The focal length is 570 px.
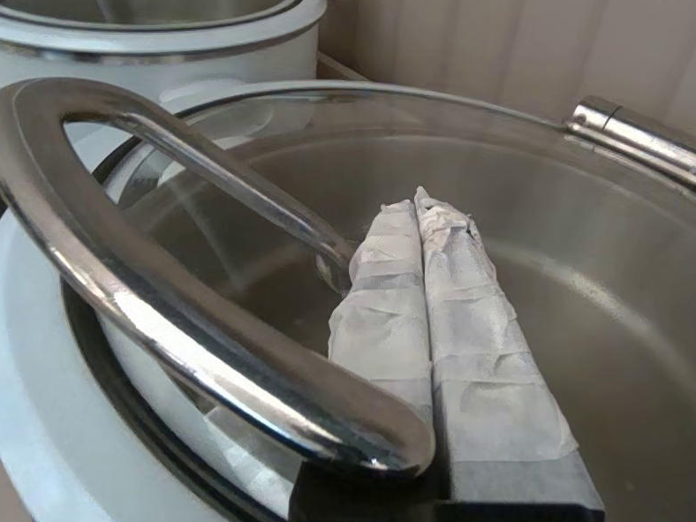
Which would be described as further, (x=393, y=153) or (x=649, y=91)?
(x=649, y=91)

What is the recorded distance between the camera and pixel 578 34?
17.03 inches

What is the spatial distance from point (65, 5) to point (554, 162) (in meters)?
0.488

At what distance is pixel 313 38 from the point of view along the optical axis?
51.3 centimetres

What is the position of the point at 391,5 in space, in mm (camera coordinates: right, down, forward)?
(46, -268, 590)

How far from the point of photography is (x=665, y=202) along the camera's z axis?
30.0 centimetres

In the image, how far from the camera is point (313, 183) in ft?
1.023

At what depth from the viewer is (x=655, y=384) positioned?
27.5cm

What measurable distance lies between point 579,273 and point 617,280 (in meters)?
0.021

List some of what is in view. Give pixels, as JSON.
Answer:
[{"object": "steel bar handle", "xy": [97, 271]}, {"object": "glass", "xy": [599, 278]}]

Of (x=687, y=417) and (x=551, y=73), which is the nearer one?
(x=687, y=417)

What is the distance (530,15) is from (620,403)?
33.3 cm

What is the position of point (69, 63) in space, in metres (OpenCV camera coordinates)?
(-0.199, -0.142, 0.411)

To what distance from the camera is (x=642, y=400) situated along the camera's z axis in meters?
0.273

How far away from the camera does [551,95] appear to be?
47.1cm

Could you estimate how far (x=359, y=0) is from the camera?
2.057 ft

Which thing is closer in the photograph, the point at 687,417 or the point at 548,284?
the point at 687,417

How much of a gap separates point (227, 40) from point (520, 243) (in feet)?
0.872
